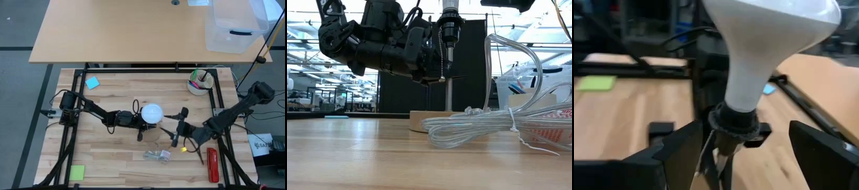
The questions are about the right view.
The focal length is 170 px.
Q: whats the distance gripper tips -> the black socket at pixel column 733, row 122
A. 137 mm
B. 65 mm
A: B.
